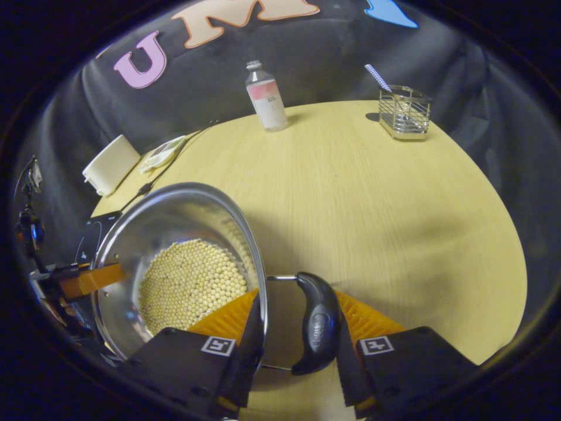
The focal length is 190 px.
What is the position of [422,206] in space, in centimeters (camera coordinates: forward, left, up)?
(18.7, -17.6, 0.7)

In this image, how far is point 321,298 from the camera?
0.334 feet

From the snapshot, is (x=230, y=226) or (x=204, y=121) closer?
(x=230, y=226)

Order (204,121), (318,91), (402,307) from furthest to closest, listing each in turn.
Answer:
1. (204,121)
2. (318,91)
3. (402,307)

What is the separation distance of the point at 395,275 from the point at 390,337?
0.114 metres

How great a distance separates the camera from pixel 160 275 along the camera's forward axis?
205mm

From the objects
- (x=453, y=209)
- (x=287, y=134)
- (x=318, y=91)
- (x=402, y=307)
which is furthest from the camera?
(x=318, y=91)

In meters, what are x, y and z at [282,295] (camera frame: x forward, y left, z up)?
(0.171, -0.001, -0.096)

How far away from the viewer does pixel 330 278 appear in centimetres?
17.0

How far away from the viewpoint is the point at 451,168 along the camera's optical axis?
206 mm

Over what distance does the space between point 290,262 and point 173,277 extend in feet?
0.505

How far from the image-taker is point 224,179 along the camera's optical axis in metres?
0.324

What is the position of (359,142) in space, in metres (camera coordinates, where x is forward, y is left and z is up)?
(0.295, -0.138, 0.138)

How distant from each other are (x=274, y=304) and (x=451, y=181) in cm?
30.8

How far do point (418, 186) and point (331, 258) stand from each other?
6.55 inches

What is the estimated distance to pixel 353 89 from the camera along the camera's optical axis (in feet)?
1.345

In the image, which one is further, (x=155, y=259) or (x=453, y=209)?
(x=155, y=259)

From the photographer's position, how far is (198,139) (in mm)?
507

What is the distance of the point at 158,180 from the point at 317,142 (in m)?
0.399

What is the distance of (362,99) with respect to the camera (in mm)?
433

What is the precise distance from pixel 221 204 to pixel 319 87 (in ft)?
1.624

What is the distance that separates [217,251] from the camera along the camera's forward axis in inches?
8.20

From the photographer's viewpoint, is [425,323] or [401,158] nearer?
[425,323]
